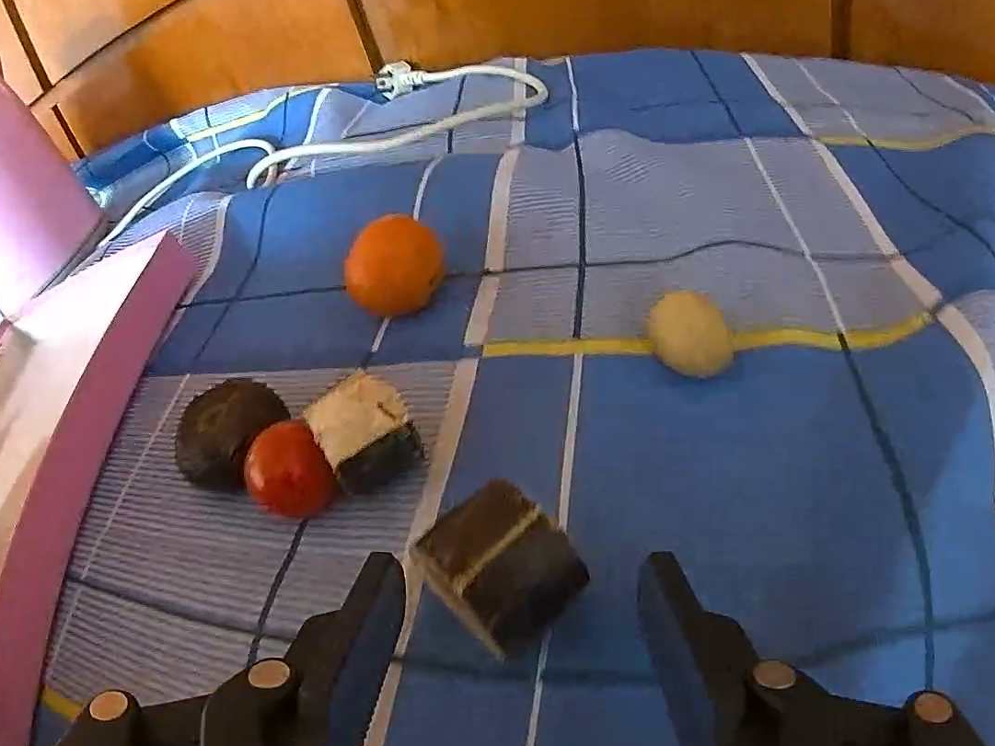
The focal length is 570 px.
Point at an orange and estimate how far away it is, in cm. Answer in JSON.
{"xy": [395, 264], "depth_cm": 19.8}
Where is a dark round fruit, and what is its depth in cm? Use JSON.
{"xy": [229, 430], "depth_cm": 16.4}
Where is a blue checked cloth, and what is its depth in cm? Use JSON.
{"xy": [809, 508], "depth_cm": 13.2}
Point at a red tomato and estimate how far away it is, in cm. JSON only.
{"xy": [289, 468], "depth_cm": 14.8}
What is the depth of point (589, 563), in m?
0.136
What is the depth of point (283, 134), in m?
0.390
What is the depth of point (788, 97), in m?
0.285
